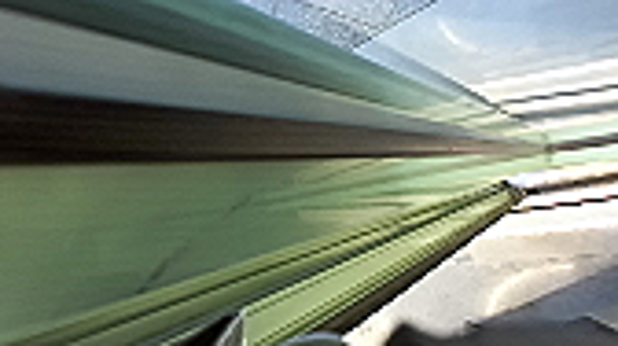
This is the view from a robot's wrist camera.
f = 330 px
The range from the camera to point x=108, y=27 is 144 millimeters.
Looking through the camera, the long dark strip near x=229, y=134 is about 171 millimeters away.
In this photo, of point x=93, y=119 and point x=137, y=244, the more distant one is point x=137, y=244.
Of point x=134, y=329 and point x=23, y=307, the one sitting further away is point x=134, y=329.
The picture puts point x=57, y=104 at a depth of 122 millimeters.
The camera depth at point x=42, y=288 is 136 millimeters.
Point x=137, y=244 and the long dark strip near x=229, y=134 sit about 71 millimeters from each other.
